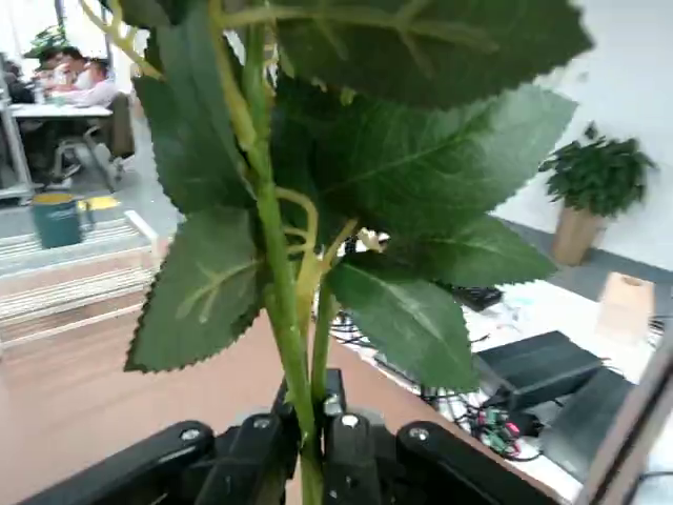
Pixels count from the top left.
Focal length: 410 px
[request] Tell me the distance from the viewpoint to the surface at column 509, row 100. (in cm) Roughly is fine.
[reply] Around 8 cm.
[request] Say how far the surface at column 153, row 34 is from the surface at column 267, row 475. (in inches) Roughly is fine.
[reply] Around 4 in.
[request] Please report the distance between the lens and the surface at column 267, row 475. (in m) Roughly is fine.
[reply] Around 0.09 m.
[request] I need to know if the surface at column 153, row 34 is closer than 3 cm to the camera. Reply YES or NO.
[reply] NO.
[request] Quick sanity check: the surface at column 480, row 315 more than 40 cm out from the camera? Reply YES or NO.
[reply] YES.
